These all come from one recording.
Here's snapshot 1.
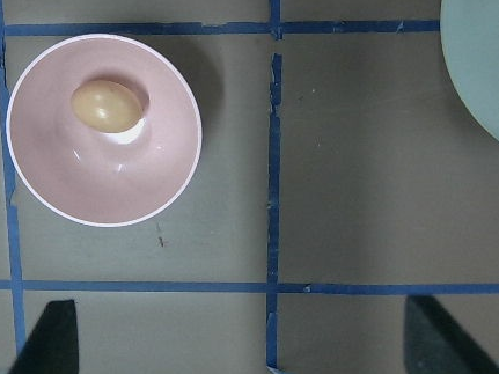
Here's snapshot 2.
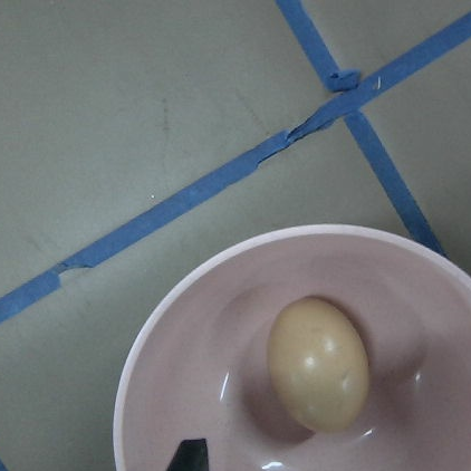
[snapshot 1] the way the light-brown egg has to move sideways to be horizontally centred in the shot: right.
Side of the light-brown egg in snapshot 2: right.
